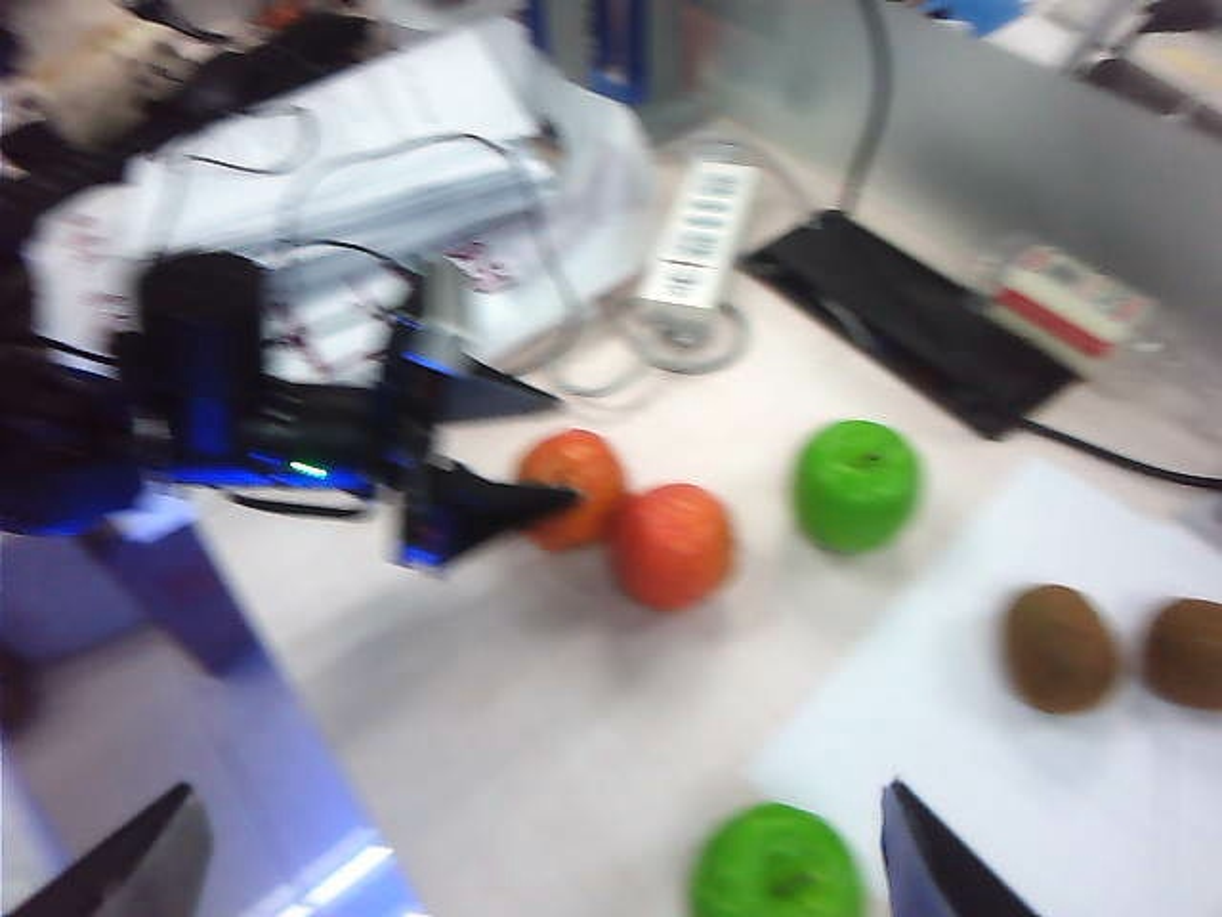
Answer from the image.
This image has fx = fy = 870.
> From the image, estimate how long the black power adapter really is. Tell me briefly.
Probably 24.6 centimeters.
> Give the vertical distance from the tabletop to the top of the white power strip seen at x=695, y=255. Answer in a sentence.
Its top is 4.1 centimeters up.
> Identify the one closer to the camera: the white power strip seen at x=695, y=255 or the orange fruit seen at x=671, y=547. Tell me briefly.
Looks like the orange fruit.
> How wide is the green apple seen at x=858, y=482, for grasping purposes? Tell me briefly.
Just about 7.0 centimeters.
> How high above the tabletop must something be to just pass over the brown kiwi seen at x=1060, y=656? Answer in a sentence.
It reaches 5.2 centimeters.
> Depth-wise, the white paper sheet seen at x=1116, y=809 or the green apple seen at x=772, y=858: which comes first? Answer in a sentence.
Pretty sure it's the green apple.
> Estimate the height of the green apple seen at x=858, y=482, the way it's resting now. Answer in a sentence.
I'd say 7.1 centimeters.
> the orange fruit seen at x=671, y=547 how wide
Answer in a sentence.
It measures about 7.0 centimeters.
